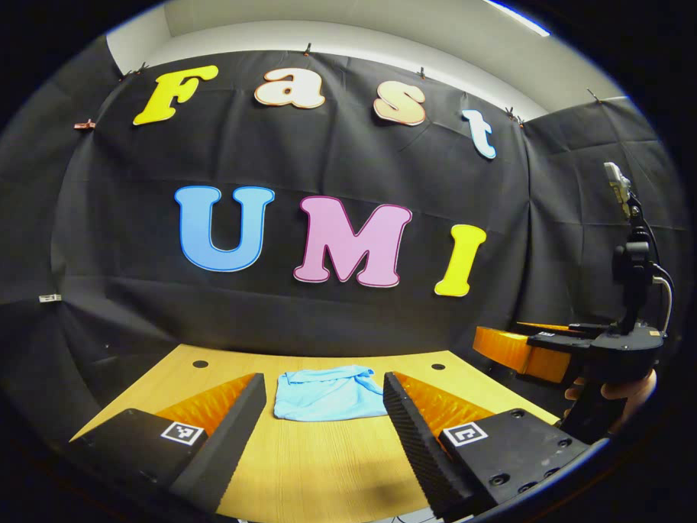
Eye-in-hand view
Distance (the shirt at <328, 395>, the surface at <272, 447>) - 25 cm
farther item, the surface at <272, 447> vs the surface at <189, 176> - The surface at <189, 176>
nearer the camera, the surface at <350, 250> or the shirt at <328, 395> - The shirt at <328, 395>
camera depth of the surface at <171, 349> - 69 cm
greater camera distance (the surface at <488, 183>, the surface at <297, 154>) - The surface at <488, 183>
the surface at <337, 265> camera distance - 75 cm
